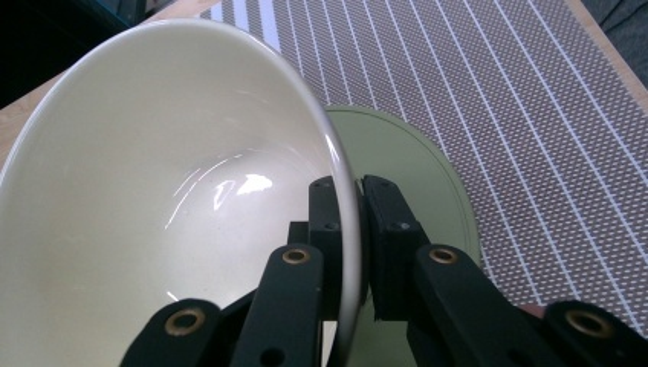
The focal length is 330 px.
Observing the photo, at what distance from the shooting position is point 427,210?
0.501ft

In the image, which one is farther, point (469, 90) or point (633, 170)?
point (469, 90)

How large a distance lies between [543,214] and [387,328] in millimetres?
81

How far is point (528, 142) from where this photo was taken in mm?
149

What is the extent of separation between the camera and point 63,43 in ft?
3.759

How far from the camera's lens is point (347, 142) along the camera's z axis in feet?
0.594

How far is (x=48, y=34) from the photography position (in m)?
1.104

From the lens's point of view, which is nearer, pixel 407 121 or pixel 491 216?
pixel 491 216

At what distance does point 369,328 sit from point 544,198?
9.3 centimetres

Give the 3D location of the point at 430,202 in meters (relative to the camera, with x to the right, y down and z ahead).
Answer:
(0.049, 0.009, 0.154)

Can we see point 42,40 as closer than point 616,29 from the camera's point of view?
No

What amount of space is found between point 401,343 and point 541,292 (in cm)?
5.9

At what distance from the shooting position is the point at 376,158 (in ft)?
0.562

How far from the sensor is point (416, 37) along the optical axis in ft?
0.623

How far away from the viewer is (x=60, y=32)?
3.694 ft

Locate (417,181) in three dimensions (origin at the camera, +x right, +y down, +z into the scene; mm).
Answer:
(45, -1, 159)

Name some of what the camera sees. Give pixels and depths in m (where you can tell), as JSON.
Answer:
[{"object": "plate", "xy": [405, 176], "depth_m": 0.162}, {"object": "mat", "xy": [534, 115], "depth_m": 0.152}, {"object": "bowl", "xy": [168, 190]}]

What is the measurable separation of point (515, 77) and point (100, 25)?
148.2cm
